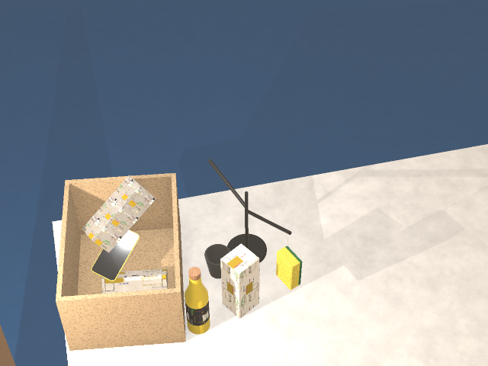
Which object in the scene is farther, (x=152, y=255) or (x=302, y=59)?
(x=302, y=59)

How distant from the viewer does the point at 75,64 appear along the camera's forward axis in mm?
4232

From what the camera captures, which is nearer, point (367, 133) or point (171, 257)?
point (171, 257)

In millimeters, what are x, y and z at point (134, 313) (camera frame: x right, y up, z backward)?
(-271, -323, -2138)

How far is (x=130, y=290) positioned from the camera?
2282 mm

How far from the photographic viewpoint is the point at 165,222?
2488 millimetres

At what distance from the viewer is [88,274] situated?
94.41 inches

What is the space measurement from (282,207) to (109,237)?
1.840 feet

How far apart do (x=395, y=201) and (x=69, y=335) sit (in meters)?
1.03

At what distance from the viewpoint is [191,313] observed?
2.20 metres

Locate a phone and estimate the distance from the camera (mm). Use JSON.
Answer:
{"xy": [115, 257], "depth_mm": 2293}

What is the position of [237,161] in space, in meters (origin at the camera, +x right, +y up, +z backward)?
(-0.028, 0.095, -3.770)

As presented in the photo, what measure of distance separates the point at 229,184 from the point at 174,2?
2.46 meters

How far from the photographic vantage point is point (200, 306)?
2.18 m

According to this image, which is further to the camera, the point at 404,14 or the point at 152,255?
the point at 404,14

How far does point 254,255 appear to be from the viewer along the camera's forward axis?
7.194 feet

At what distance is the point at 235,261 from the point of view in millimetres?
2180

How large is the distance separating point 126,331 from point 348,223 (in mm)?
735
